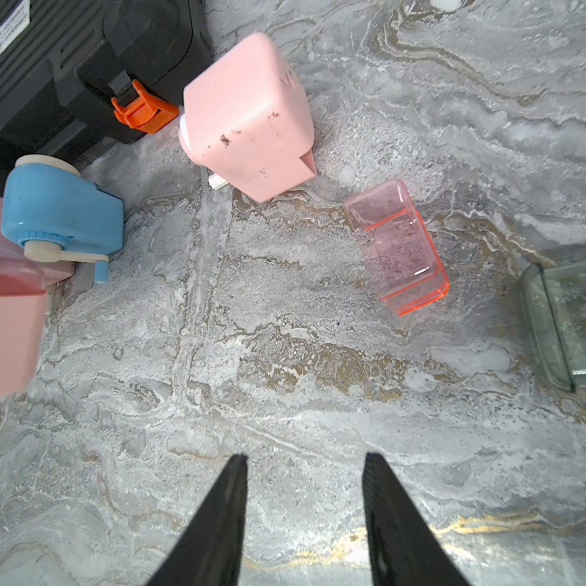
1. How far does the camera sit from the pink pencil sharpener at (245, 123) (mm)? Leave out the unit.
181
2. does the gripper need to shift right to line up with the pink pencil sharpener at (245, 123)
No
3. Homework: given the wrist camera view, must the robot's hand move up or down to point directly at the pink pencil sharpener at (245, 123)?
up
